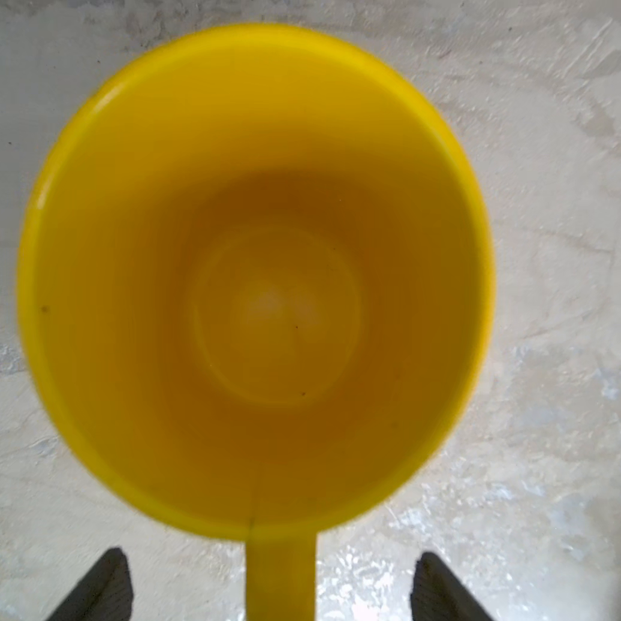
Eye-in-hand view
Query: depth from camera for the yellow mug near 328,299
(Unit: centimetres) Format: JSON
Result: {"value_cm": 15.8}
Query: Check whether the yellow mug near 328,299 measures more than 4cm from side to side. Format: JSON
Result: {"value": true}
